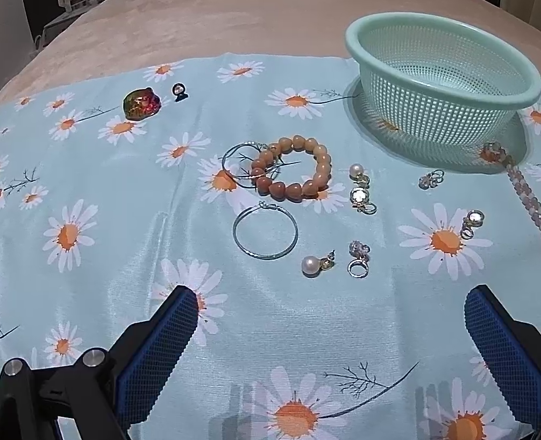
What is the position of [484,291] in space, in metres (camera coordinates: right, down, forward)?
(0.070, 0.025, 0.092)

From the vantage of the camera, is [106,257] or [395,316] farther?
[106,257]

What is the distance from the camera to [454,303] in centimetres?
18.8

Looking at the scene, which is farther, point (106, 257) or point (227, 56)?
point (227, 56)

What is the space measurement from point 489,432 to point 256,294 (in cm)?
17.9

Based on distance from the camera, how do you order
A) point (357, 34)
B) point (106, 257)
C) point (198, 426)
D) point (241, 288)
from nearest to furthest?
point (198, 426), point (241, 288), point (106, 257), point (357, 34)

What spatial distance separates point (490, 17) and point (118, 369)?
37.73 inches

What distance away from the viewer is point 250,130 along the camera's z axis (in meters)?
0.303

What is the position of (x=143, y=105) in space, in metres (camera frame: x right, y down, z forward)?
(-0.153, -0.129, 0.352)

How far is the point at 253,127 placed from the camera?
1.005ft

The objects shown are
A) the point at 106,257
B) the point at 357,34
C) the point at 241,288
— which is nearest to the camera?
the point at 241,288

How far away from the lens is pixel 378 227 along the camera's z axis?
0.228 metres

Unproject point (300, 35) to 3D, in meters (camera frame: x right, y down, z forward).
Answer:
(0.038, -0.291, 0.467)

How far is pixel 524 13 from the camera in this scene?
1.035 meters

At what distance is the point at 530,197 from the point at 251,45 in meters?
0.418

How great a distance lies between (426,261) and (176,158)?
229 millimetres

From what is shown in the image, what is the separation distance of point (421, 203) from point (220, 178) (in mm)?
161

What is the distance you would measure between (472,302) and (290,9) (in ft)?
2.164

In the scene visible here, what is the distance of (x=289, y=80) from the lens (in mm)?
364

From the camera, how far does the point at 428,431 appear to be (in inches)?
5.98

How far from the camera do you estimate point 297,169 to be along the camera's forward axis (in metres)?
0.273

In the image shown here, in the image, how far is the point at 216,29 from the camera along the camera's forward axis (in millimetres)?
514

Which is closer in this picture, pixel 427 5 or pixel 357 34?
pixel 357 34
